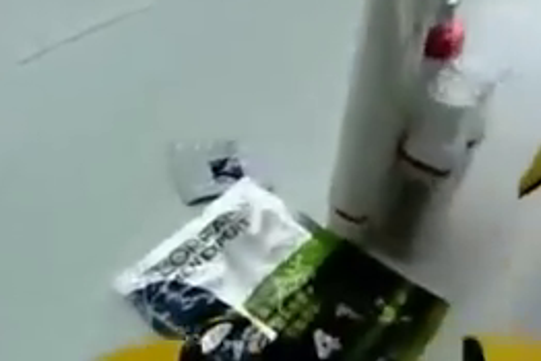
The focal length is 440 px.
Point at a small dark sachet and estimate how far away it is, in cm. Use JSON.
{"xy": [205, 170], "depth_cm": 30.3}
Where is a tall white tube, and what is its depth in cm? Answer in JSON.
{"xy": [380, 71], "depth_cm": 18.0}
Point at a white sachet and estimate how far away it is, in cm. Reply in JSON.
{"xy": [199, 258], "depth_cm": 24.8}
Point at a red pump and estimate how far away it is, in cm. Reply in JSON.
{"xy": [444, 38], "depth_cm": 21.5}
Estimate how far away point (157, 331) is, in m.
0.210
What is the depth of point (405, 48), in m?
0.181
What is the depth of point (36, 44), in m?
0.414
